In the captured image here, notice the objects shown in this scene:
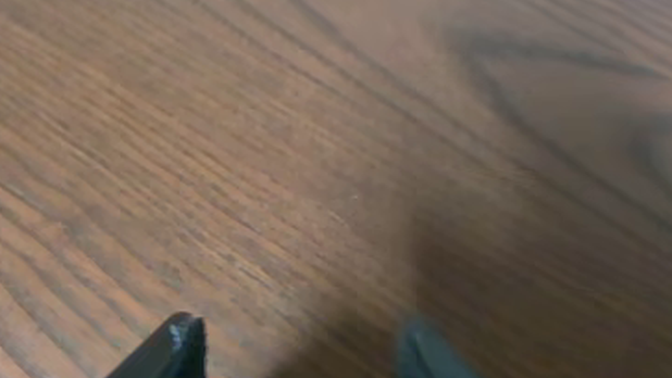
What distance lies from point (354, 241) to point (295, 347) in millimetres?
51

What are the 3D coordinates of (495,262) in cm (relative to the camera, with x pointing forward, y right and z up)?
(26.9, 6.8, -3.1)

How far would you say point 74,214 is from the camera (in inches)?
10.22

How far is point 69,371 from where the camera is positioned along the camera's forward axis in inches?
9.31

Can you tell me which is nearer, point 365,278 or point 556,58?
point 365,278

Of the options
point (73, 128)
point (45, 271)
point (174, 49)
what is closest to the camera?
point (45, 271)

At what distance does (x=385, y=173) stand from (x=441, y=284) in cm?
5.5

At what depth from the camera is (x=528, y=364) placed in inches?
10.02

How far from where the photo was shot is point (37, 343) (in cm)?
23.9

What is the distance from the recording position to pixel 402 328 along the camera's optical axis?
0.837 feet

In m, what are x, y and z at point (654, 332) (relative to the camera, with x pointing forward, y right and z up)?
(0.264, 0.132, -0.059)

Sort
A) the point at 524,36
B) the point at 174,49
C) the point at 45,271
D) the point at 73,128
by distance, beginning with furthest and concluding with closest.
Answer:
the point at 524,36
the point at 174,49
the point at 73,128
the point at 45,271

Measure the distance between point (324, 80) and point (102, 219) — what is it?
0.123 meters

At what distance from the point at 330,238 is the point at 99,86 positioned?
135mm

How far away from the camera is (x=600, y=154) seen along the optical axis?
11.53 inches

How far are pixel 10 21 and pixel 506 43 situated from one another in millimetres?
257

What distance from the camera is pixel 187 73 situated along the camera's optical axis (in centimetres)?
29.0

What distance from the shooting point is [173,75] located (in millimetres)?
289

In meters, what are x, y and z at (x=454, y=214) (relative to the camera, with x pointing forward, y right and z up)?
(0.276, 0.053, -0.011)

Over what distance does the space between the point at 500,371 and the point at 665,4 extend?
22.0 centimetres

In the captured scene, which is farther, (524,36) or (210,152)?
(524,36)

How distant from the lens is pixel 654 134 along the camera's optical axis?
0.300 meters
